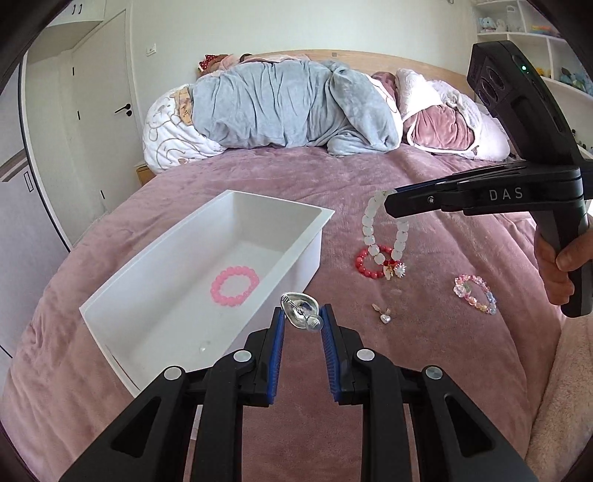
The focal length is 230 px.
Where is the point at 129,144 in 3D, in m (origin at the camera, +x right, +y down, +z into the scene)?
(-1.447, -0.951, 1.371)

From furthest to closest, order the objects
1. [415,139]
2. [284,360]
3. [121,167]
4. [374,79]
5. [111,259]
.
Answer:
[121,167]
[415,139]
[374,79]
[111,259]
[284,360]

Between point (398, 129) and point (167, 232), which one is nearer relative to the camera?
point (167, 232)

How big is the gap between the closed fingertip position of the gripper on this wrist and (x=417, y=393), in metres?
0.084

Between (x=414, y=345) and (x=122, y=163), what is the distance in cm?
233.6

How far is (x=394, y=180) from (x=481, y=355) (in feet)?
1.507

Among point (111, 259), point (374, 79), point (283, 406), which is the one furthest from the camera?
point (374, 79)

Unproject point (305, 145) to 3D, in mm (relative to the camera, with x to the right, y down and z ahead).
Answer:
(30, -460, 875)

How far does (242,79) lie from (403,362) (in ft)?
3.375

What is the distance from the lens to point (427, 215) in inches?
15.80

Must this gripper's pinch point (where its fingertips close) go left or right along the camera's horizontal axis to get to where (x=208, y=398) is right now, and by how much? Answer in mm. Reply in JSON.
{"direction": "left", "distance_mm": 25}

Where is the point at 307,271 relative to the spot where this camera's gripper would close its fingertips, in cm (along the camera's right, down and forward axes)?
(1.1, -1.5, 15.8)

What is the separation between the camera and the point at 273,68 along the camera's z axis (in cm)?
71.5

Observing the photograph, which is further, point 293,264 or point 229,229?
point 229,229

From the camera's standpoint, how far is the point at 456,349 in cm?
19.7

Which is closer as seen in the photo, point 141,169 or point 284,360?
point 284,360

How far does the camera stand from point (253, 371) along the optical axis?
70 millimetres

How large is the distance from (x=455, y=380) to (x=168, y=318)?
14.45 inches

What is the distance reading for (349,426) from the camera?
164 mm

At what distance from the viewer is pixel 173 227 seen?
27.2cm

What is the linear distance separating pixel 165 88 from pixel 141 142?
1.673ft

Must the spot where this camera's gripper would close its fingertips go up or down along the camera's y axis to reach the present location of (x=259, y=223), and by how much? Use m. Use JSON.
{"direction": "up", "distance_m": 0.086}

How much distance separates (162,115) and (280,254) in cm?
84.4

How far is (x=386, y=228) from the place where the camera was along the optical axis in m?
0.386

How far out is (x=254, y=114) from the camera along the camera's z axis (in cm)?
75.3

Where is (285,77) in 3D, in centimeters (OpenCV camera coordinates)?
(-5.4, -72.3, 71.6)

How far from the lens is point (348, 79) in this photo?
2.094ft
